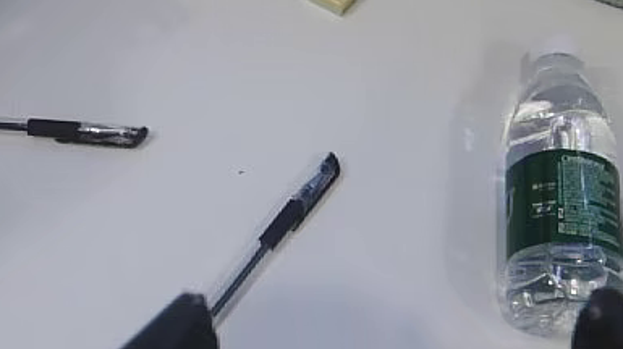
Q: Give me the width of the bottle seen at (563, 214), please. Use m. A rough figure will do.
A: Approximately 0.06 m.
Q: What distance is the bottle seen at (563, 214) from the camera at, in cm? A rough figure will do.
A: It's 39 cm away.
